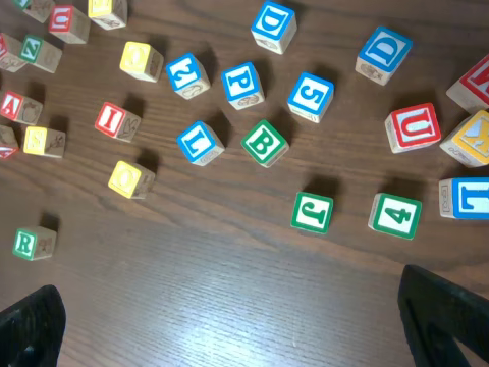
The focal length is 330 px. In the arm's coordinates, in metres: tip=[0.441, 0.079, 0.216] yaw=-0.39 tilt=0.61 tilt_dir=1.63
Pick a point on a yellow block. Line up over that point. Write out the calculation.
Yellow block: at (484, 137)
Going straight down, the gripper lands at: (291, 245)
Offset right in the picture ≈ 0.145 m
Offset up in the picture ≈ 0.084 m
Picture right, in the arm's axes = (cos(yaw), sin(yaw)) = (cos(-0.39), sin(-0.39)) = (0.925, -0.380)
Picture up, in the arm's axes = (-sin(yaw), cos(yaw)) = (0.380, 0.925)
Move = offset right × picture right + offset up × picture up = 0.145 × (0.925, -0.380) + 0.084 × (0.380, 0.925) = (0.166, 0.023) m
New position = tip + move = (0.441, 0.079) + (0.166, 0.023) = (0.607, 0.102) m
Distance to move = √(0.166² + 0.023²) = 0.168 m
Lined up before the move (within 0.02 m)? 0.168 ≥ 0.02, so no
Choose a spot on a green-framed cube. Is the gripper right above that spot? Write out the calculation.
Green-framed cube: at (315, 205)
Going straight down, the gripper lands at: (291, 245)
Offset right in the picture ≈ 0.023 m
Offset up in the picture ≈ 0.036 m
Picture right, in the arm's axes = (cos(yaw), sin(yaw)) = (cos(-0.39), sin(-0.39)) = (0.925, -0.380)
Picture up, in the arm's axes = (-sin(yaw), cos(yaw)) = (0.380, 0.925)
Move = offset right × picture right + offset up × picture up = 0.023 × (0.925, -0.380) + 0.036 × (0.380, 0.925) = (0.035, 0.025) m
New position = tip + move = (0.441, 0.079) + (0.035, 0.025) = (0.476, 0.104) m
Distance to move = √(0.035² + 0.025²) = 0.043 m
Lined up (within 0.02 m)? 0.043 ≥ 0.02, so no
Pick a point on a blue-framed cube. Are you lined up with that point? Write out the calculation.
Blue-framed cube: at (384, 51)
Going straight down, the gripper lands at: (291, 245)
Offset right in the picture ≈ 0.081 m
Offset up in the picture ≈ 0.158 m
Picture right, in the arm's axes = (cos(yaw), sin(yaw)) = (cos(-0.39), sin(-0.39)) = (0.925, -0.380)
Picture up, in the arm's axes = (-sin(yaw), cos(yaw)) = (0.380, 0.925)
Move = offset right × picture right + offset up × picture up = 0.081 × (0.925, -0.380) + 0.158 × (0.380, 0.925) = (0.135, 0.115) m
New position = tip + move = (0.441, 0.079) + (0.135, 0.115) = (0.576, 0.194) m
Distance to move = √(0.135² + 0.115²) = 0.177 m
Lined up (within 0.02 m)? 0.177 ≥ 0.02, so no
